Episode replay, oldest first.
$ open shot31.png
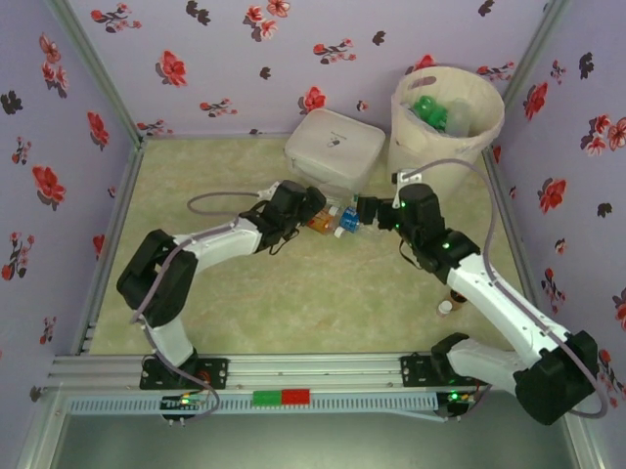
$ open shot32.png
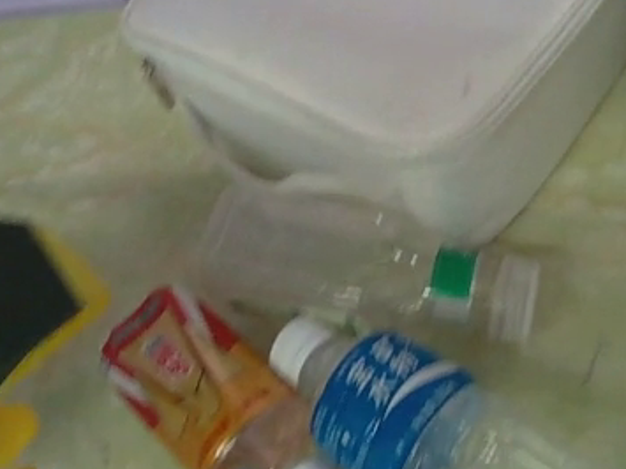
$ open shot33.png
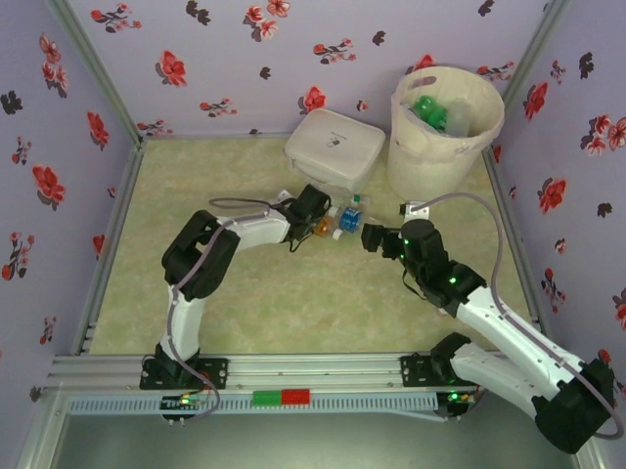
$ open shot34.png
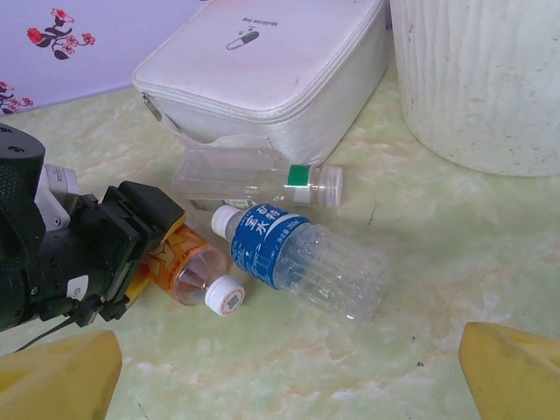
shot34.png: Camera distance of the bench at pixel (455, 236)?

11.3 inches

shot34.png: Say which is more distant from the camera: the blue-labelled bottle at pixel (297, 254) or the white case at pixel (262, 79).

the white case

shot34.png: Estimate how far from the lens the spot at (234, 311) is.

12.2 inches

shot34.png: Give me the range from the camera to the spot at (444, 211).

12.0 inches

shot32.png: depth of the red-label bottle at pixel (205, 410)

11.7 inches

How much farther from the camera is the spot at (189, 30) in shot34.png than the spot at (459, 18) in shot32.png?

3.9 inches

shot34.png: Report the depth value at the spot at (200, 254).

11.3 inches

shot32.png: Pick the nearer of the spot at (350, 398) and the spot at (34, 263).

the spot at (34, 263)

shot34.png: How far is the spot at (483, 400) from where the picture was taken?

3.3 inches

